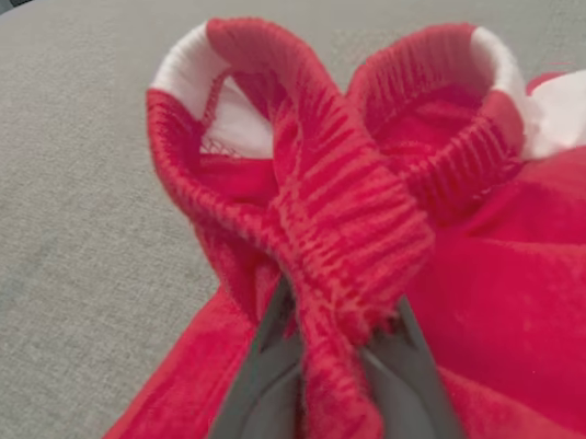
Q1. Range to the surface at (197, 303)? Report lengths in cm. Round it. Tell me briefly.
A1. Seen from the camera, the surface at (197, 303) lies at a depth of 16 centimetres.

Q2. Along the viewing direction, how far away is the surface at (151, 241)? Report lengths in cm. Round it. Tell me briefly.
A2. From the viewpoint of this photo, the surface at (151, 241) is 19 centimetres away.

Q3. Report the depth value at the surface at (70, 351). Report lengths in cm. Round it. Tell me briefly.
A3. The range from the camera to the surface at (70, 351) is 17 centimetres.

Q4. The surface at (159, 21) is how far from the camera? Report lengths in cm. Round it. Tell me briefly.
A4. Looking through the camera, the surface at (159, 21) is about 35 centimetres away.

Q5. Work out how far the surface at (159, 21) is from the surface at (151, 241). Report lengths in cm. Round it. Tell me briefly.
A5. Measured in 3D, the distance from the surface at (159, 21) to the surface at (151, 241) is 21 centimetres.

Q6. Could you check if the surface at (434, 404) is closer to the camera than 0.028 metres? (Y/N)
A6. N

